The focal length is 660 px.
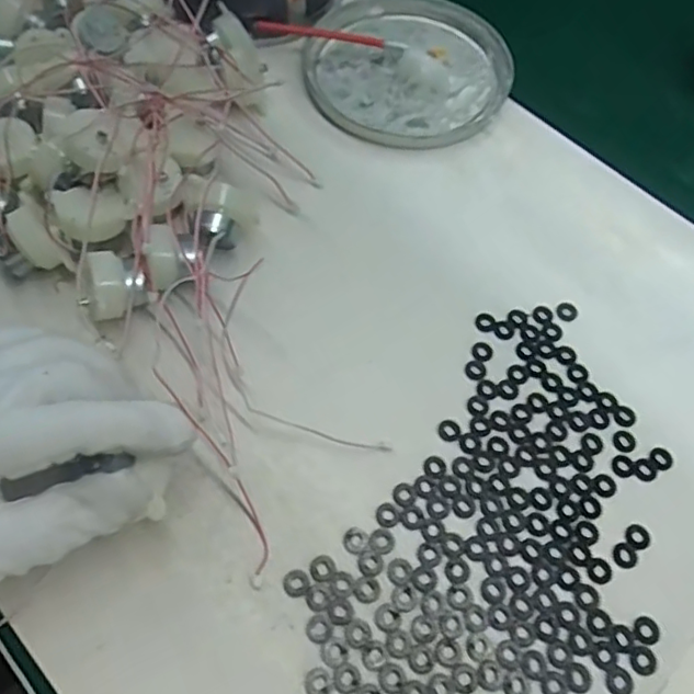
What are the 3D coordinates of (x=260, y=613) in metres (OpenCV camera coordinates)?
(-0.034, 0.106, 0.263)

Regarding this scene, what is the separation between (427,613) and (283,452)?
0.09m

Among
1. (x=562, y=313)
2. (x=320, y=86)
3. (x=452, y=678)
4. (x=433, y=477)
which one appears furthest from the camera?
(x=320, y=86)

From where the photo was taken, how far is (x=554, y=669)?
25.9 cm

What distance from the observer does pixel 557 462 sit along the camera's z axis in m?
0.30

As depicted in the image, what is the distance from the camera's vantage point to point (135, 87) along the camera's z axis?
35.2 cm

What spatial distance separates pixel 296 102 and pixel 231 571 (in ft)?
0.89

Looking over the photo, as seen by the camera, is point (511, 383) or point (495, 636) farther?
point (511, 383)

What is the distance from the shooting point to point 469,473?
29.5 centimetres

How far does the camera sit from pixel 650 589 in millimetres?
275

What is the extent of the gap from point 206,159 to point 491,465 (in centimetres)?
21.5

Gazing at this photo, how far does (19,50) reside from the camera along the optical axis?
36.3cm

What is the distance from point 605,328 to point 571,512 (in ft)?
0.33

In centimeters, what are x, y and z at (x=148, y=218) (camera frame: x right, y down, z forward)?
(-9.7, -6.3, 32.1)

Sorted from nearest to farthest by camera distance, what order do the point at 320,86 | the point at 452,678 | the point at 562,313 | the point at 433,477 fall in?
1. the point at 452,678
2. the point at 433,477
3. the point at 562,313
4. the point at 320,86

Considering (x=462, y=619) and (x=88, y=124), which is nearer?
(x=462, y=619)

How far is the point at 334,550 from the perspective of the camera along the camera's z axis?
276 millimetres

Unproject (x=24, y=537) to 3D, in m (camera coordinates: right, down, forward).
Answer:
(-0.114, 0.067, 0.234)

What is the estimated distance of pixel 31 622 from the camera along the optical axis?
0.26 m

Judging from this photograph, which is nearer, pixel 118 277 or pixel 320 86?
pixel 118 277

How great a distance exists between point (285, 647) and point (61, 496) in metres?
0.10

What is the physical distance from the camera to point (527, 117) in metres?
0.40

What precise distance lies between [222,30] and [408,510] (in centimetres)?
30.9
